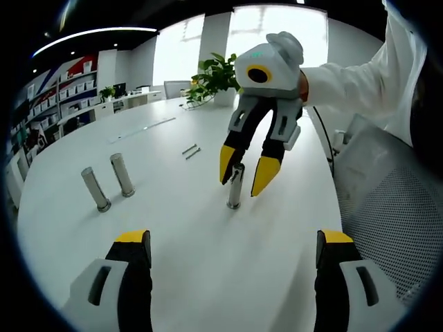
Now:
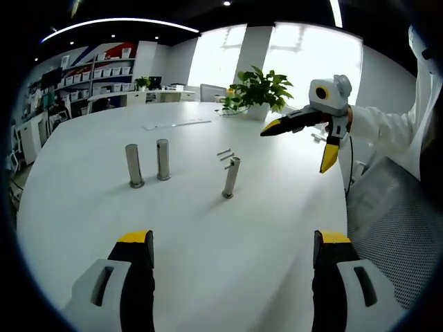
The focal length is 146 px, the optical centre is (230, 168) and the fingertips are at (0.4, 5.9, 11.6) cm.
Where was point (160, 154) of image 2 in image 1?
[117, 170]
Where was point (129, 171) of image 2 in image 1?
[92, 196]
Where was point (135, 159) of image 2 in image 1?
[94, 183]
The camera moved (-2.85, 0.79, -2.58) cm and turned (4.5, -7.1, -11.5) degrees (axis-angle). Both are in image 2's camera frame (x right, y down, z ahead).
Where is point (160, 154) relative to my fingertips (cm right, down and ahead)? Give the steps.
In image 1: (117, 170)
Lens distortion: too large to triangulate
Depth ≈ 20.3 cm
Right of the camera ≈ -10.7 cm
Down from the camera ≈ -2.2 cm
From the fingertips = (right, down, depth) - fingertips = (-10.7, -2.2, 20.3) - (0.4, 5.9, 11.6) = (-11.1, -8.1, 8.7) cm
Is that point where the fingertips would close? no
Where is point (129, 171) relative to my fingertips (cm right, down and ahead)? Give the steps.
In image 1: (92, 196)
Lens distortion: too large to triangulate
Depth ≈ 18.0 cm
Right of the camera ≈ -15.0 cm
Down from the camera ≈ 0.4 cm
From the fingertips = (right, down, depth) - fingertips = (-15.0, 0.4, 18.0) - (0.4, 5.9, 11.6) = (-15.4, -5.5, 6.4) cm
Is that point where the fingertips would close? no
